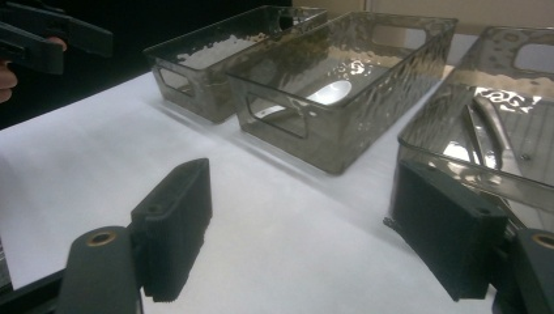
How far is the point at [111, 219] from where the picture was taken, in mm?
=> Maybe 270 millimeters.
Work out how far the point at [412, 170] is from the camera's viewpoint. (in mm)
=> About 86 millimeters from the camera.
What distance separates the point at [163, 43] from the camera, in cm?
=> The camera is 42.5 centimeters from the point at [163, 43].
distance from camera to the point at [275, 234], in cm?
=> Depth: 23.4 centimeters.
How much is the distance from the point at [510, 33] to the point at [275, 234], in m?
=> About 0.345 meters, straight-line.
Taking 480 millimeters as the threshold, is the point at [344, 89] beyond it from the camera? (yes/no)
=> no
